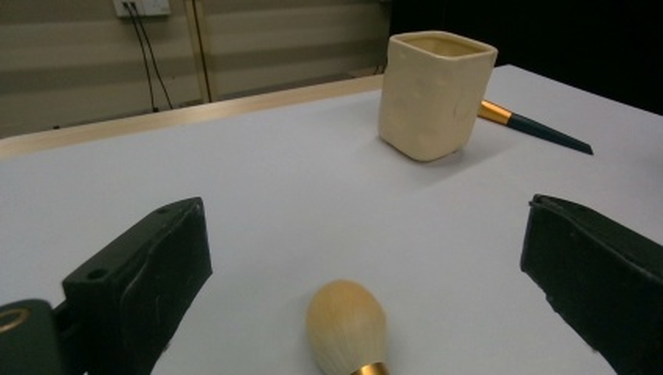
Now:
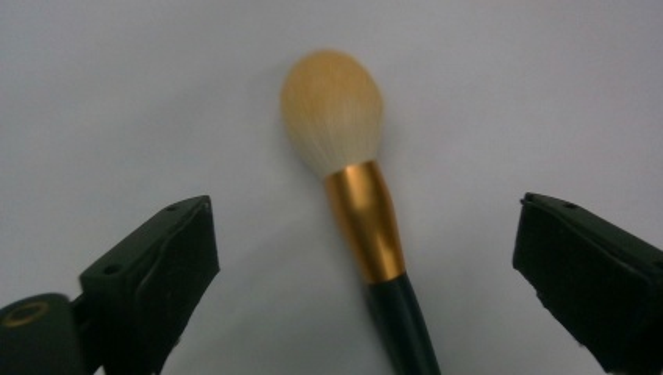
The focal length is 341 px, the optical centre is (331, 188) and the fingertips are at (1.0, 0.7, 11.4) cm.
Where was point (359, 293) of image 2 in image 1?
out of view
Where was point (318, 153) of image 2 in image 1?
[337, 358]
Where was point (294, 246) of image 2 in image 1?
out of view
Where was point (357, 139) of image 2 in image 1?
[367, 342]
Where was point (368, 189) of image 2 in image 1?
out of view
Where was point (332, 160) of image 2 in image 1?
[348, 362]
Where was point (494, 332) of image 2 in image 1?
out of view
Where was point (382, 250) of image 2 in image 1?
out of view
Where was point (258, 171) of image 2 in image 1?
out of view
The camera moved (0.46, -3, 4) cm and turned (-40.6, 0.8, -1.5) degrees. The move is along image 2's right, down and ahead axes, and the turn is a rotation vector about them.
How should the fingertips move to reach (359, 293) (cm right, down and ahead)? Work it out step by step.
Same point in image 1: out of view, so can't triangulate
Estimated depth ≈ 15.3 cm
Right of the camera = (x - centre x) · depth / focal length = (359 - 331) · 15.3 / 341 = 1.3 cm
Down from the camera = (y - centre y) · depth / focal length = (293 - 188) · 15.3 / 341 = 4.7 cm
From the fingertips = (right, down, depth) - fingertips = (1.3, 4.7, 15.3) - (1.0, 0.7, 11.4) = (0.3, 4.0, 3.9) cm
Between the fingers? no
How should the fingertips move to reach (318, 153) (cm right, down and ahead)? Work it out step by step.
Same point in image 1: (337, 358)
Lens distortion: small
With the camera's turn undone = (337, 358) rotated by (40.6, -0.8, 1.5) degrees = (331, 102)
Parallax in y = 102 - 153 = -51 px
Pixels from centre = 102 - 188 = -86 px
Depth = (focal length · move down - pixels from centre · move ahead) / parallax = (341 · (-3) - (-86) · 4) / (-51) = (-1023 - (-344)) / (-51) = -679 / (-51) = 13.3 cm
Right of the camera = (x - centre x) · depth / focal length = (318 - 331) · 13.3 / 341 = -0.5 cm
Down from the camera = (y - centre y) · depth / focal length = (153 - 188) · 13.3 / 341 = -1.4 cm
From the fingertips = (right, down, depth) - fingertips = (-0.5, -1.4, 13.3) - (1.0, 0.7, 11.4) = (-1.5, -2.1, 1.9) cm
Between the fingers? no
